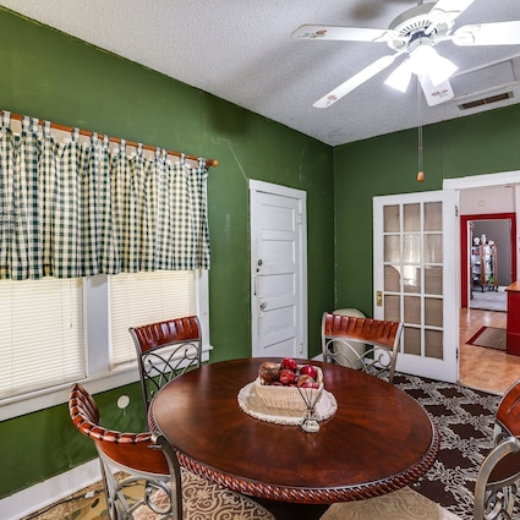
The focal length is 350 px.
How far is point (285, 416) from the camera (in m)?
1.357
